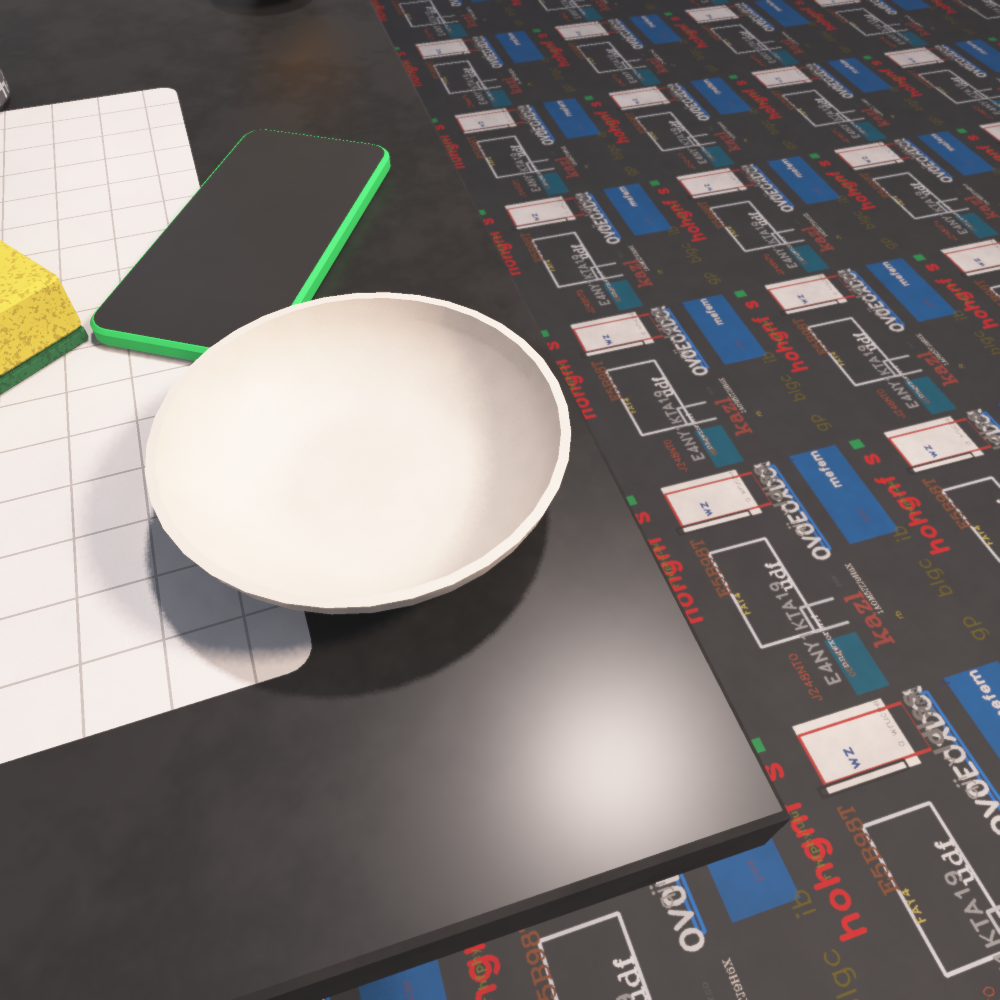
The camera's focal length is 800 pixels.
The range from the camera to pixel x=494, y=483 is 0.26 meters.
In camera coordinates, the phone at x=244, y=243 has a depth of 0.34 meters.
Seen from the camera, the bowl at x=358, y=452 lies at a depth of 0.27 meters.
Pixel x=776, y=414 sits 1.31 meters from the camera.
Going straight from the bowl at x=358, y=452 to the phone at x=244, y=243 covers 0.13 meters.
Between pixel x=242, y=369 and pixel x=303, y=834, the object deeper in the scene is pixel x=242, y=369.
The camera's distance to pixel x=565, y=71 comes out to 2.04 meters.
The Euclidean distance from pixel x=303, y=834 to pixel x=457, y=530 measures 0.10 meters.
